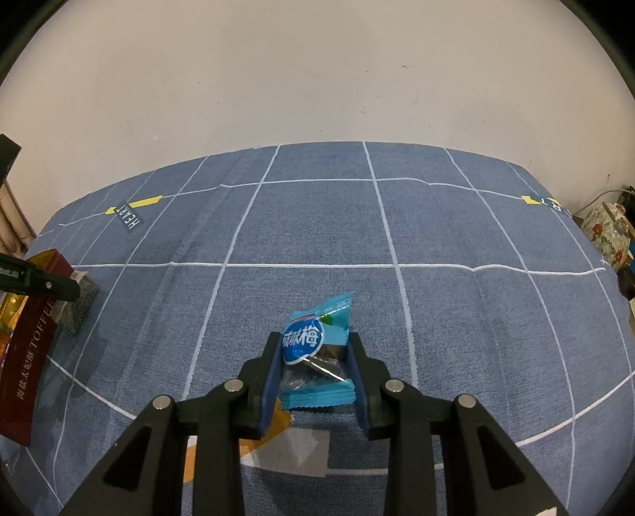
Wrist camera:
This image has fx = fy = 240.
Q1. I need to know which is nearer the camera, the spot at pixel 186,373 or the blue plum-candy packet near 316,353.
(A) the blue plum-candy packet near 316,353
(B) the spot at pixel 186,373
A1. A

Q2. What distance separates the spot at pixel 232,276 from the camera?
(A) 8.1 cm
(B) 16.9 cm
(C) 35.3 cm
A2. B

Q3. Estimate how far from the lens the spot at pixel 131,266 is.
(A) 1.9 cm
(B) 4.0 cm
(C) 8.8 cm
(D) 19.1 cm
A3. D

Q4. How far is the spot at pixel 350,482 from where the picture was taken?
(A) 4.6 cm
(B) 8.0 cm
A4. B

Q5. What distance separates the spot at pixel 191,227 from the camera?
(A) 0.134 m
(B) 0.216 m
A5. B

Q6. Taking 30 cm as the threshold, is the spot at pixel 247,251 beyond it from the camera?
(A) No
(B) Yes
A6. A

